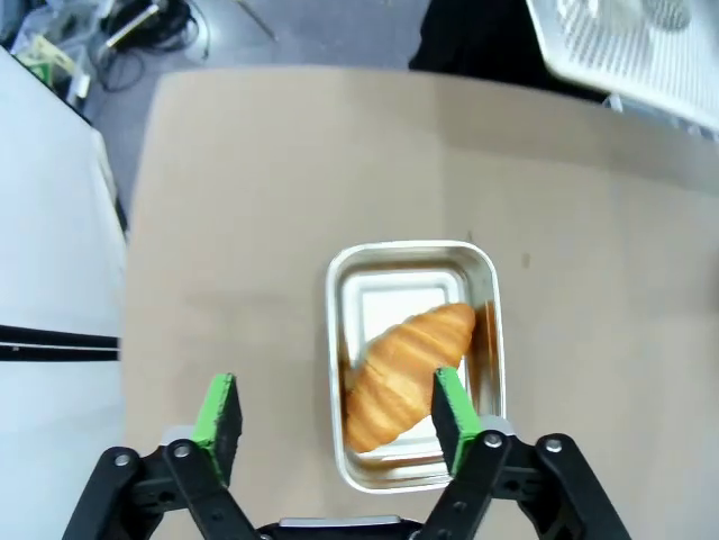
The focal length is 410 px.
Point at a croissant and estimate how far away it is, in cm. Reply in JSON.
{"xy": [390, 394], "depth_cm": 29.0}
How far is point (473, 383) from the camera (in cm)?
32.8
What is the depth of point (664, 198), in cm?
37.2
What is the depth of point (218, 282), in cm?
34.1
